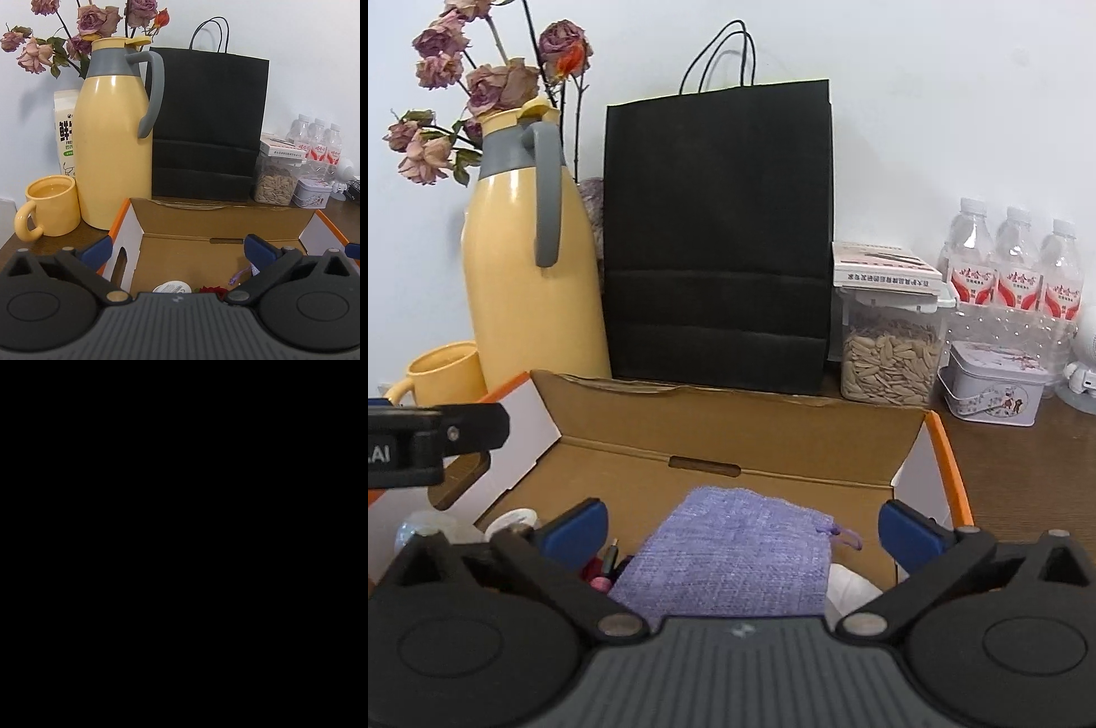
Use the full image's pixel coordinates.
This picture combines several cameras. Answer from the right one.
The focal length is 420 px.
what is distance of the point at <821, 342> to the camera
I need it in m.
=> around 0.416 m
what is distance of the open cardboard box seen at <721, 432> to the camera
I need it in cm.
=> around 30.6 cm
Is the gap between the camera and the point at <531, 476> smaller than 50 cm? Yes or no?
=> yes
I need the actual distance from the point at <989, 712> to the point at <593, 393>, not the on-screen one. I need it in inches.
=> around 12.9 in
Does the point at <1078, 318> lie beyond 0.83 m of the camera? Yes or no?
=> no
